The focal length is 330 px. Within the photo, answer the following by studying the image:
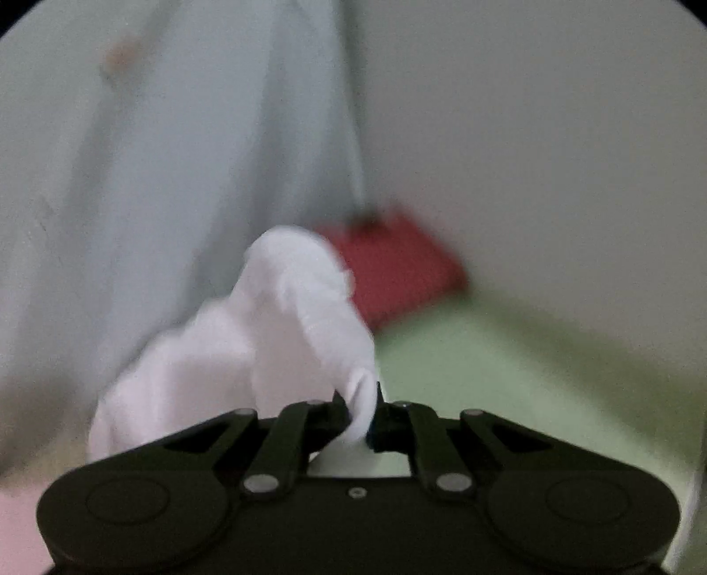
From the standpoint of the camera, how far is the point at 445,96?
38.9 cm

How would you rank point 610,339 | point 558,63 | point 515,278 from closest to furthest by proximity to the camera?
point 558,63 → point 610,339 → point 515,278

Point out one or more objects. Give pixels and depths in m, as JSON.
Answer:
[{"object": "mat", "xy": [508, 376], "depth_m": 0.377}]

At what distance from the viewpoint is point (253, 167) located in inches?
17.69

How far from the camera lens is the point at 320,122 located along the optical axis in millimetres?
500

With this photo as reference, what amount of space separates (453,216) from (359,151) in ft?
0.755

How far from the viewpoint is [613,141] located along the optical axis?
0.261 meters

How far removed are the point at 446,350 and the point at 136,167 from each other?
48.6 cm

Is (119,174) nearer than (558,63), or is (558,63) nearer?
(558,63)

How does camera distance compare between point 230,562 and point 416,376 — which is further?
point 416,376

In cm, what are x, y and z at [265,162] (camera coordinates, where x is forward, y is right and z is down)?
(46.0, -14.8, -22.3)

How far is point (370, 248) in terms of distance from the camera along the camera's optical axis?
54.6 cm

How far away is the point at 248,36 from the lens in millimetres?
322

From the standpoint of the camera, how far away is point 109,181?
0.304 meters

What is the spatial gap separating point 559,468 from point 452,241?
1.688 ft

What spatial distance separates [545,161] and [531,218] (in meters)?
0.086

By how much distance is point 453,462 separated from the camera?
0.061 meters

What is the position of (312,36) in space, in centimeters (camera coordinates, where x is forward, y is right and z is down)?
(38.7, -7.7, -42.9)
